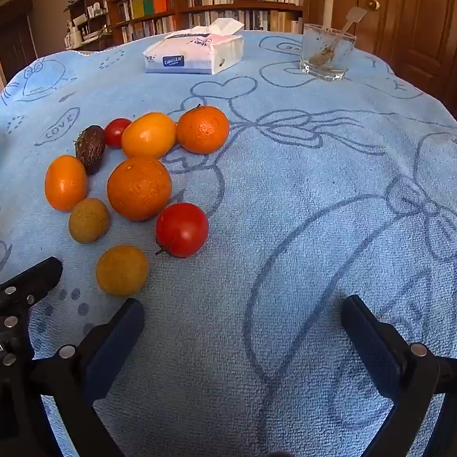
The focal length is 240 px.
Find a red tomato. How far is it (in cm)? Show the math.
Position in the image: (182, 227)
Edge pixels: (166, 251), (196, 206)
Span in the image = sqrt((196 - 166)**2 + (251 - 206)**2) = 54 px
Actual span ~ 2.7 cm
Distance = focal length * actual span / span in the image = 240 * 2.7 / 54 = 12.0 cm
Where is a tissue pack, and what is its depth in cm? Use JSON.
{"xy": [201, 49], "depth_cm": 24.1}
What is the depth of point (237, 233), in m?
0.13
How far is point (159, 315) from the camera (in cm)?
10.6
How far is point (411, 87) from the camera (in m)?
0.25
